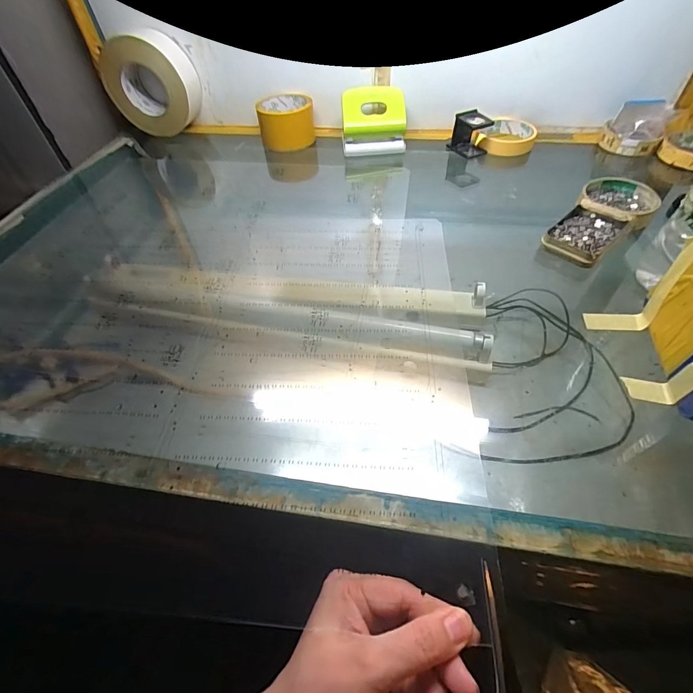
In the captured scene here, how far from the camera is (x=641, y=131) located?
55.9 cm

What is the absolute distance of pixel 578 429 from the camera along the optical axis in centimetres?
46.0

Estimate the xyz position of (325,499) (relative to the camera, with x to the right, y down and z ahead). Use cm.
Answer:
(-1.5, 10.6, 25.4)

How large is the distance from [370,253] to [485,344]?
190 millimetres

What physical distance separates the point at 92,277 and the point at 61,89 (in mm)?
523

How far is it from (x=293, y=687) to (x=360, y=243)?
1.278 ft

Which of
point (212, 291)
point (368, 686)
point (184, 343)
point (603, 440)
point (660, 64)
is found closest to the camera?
point (368, 686)

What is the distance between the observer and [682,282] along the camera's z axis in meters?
0.300

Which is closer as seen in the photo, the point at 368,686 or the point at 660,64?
the point at 368,686

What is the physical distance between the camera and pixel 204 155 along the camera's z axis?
2.373 ft

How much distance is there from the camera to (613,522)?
1.283 ft

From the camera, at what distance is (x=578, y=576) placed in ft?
2.691

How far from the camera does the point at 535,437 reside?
45.4 cm

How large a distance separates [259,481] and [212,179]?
0.668 m

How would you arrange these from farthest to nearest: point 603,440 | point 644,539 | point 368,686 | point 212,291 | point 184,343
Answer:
point 603,440 > point 212,291 > point 184,343 > point 644,539 > point 368,686

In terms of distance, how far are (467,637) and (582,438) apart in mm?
343

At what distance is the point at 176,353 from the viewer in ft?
1.113

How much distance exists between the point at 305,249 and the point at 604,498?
0.438 metres

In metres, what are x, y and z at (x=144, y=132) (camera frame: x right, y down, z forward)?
(-0.378, -0.400, 0.686)

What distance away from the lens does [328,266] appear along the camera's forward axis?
41.2cm

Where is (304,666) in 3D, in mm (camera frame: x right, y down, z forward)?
(-22, 166, 190)

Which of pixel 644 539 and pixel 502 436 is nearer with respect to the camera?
pixel 644 539

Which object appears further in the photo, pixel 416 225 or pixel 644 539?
pixel 416 225
